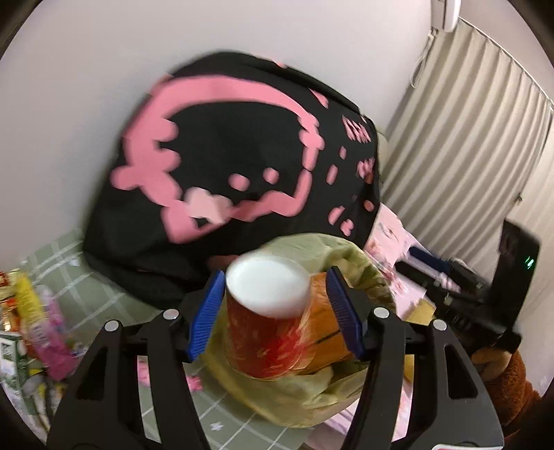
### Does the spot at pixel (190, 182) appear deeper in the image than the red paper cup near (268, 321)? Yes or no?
Yes

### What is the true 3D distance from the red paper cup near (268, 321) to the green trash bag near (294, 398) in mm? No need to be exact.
126 mm

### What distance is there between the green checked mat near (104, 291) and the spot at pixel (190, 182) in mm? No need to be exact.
182 mm

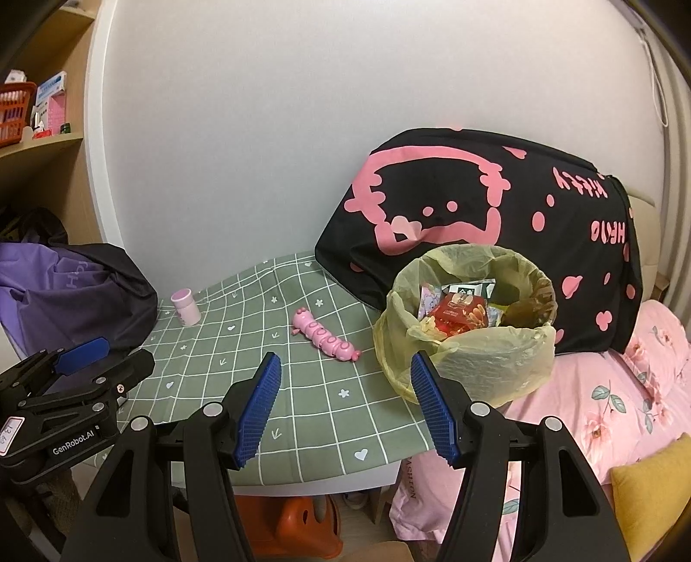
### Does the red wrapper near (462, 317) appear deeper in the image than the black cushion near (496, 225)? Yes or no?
No

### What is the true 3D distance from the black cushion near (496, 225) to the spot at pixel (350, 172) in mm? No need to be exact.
302 mm

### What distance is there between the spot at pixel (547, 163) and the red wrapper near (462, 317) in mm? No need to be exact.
517 mm

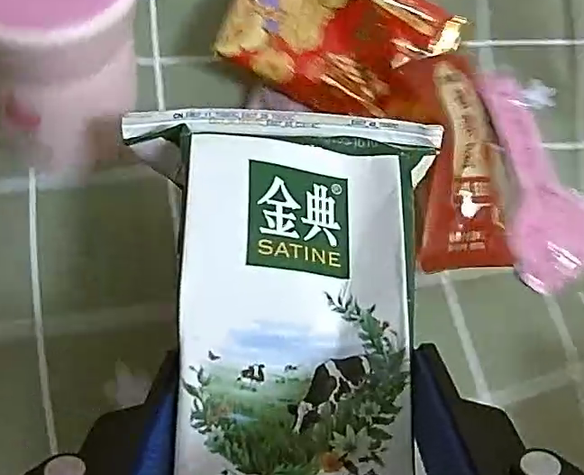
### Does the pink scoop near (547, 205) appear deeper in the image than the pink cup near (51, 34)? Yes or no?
Yes

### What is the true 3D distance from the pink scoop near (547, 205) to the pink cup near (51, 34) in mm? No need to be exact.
196 mm

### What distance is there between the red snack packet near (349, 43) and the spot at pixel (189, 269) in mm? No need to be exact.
122 mm

